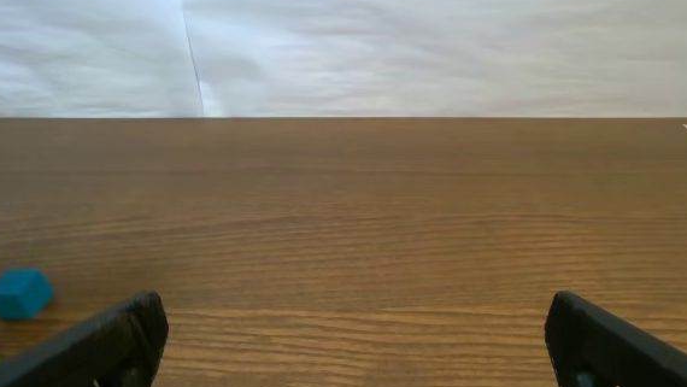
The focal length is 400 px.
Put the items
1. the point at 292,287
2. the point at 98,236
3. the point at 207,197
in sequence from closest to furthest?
the point at 292,287 → the point at 98,236 → the point at 207,197

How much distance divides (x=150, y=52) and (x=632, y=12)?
2.274 feet

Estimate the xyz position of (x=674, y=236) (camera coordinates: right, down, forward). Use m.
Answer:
(0.327, 0.043, 0.377)

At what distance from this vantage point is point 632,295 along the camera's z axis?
316 millimetres

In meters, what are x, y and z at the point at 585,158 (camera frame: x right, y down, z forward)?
(0.323, -0.047, 0.515)

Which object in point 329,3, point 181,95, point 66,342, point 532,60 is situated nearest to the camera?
point 66,342

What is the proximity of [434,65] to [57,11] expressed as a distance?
0.540m

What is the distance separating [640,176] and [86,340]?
57.9 centimetres

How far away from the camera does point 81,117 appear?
0.649m

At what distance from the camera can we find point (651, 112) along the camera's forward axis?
62.6 centimetres

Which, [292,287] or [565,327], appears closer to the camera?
[565,327]

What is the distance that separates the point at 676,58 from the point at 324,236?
604mm

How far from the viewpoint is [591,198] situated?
1.429 feet

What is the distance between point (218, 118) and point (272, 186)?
236 millimetres

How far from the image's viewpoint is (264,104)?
62.8cm

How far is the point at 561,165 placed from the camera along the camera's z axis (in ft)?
1.641

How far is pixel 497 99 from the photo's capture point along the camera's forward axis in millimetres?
616

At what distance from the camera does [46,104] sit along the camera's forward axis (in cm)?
63.9

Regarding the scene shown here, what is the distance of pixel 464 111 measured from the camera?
0.629 m

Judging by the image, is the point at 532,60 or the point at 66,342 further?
the point at 532,60

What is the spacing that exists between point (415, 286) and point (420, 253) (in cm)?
4.1

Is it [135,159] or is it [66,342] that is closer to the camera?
[66,342]

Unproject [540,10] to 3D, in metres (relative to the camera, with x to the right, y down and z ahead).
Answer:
(0.275, -0.256, 0.538)
